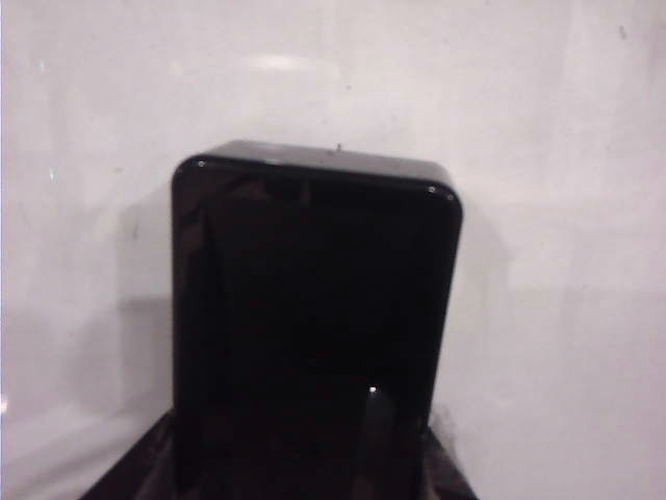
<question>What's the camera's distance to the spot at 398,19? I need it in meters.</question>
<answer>Depth: 0.100 meters.</answer>
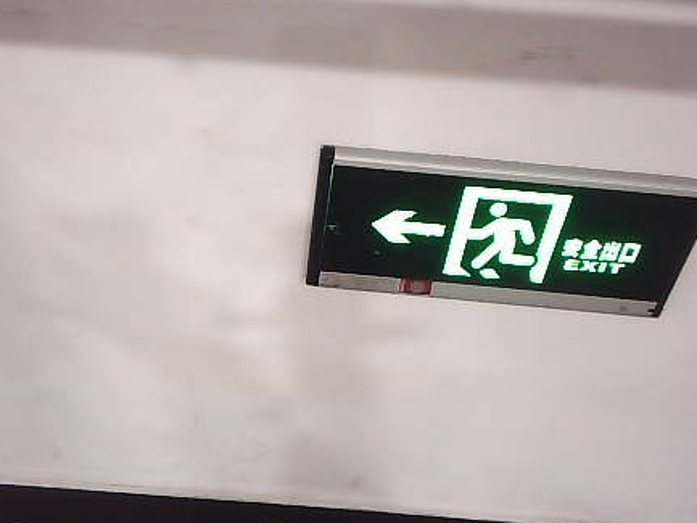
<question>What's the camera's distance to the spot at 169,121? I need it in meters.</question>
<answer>Depth: 0.674 meters.</answer>
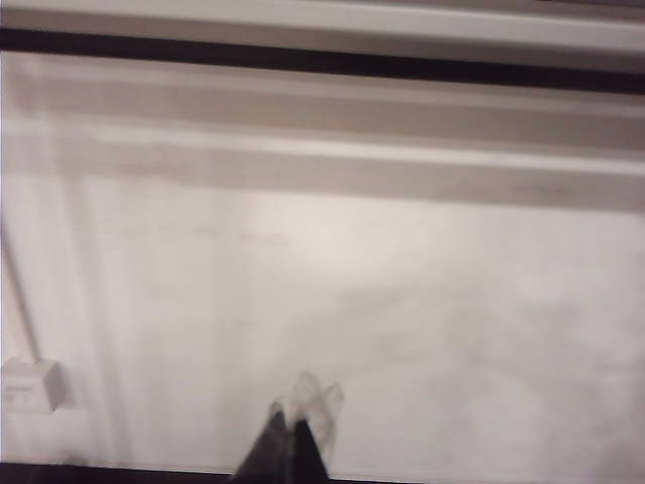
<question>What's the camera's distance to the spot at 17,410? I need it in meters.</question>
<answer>Depth: 0.548 meters.</answer>
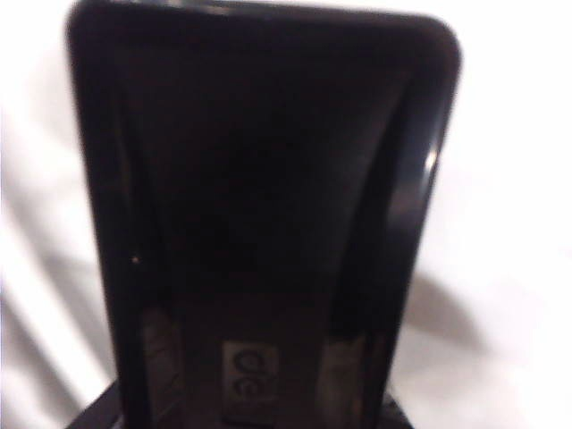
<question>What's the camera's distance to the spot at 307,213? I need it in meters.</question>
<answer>Depth: 0.086 meters.</answer>
